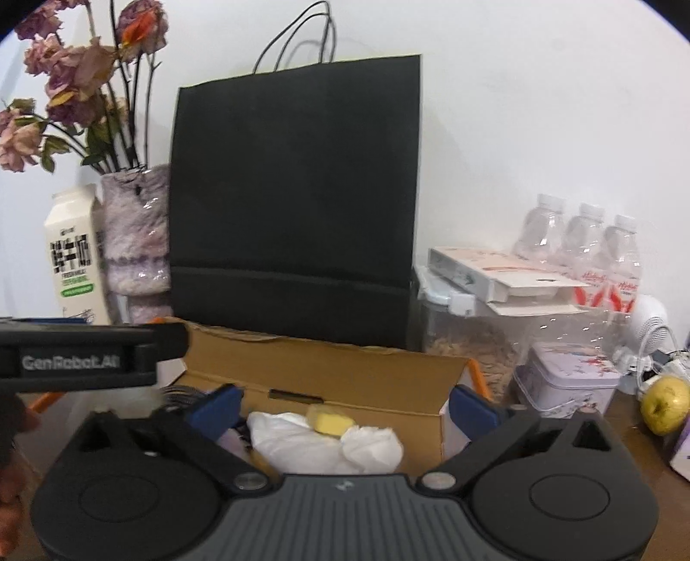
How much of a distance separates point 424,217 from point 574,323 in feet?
0.73

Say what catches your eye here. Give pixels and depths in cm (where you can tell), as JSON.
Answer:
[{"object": "yellow rectangular block", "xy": [329, 423]}, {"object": "milk carton", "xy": [75, 258], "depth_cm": 27.6}]

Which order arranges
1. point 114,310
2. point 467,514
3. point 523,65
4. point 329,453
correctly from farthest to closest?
1. point 114,310
2. point 523,65
3. point 329,453
4. point 467,514

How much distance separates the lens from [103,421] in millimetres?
66

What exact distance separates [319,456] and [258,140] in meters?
0.25

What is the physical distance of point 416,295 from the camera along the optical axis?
0.931ft

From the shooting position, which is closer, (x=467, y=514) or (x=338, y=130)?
(x=467, y=514)

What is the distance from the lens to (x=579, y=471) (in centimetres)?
4.9

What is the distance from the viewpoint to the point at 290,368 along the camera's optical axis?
0.993ft

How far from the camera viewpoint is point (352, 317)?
0.925 feet

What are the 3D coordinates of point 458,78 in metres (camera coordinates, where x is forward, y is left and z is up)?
(0.283, -0.130, 0.269)

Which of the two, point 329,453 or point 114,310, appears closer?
point 329,453

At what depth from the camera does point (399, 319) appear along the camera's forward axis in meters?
0.27

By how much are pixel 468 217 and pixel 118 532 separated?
390 mm

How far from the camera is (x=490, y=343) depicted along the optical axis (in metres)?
0.28

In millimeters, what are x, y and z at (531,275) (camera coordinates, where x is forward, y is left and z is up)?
(234, -154, 30)

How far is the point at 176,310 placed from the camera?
0.32 meters

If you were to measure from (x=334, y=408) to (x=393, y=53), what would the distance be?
1.321 feet
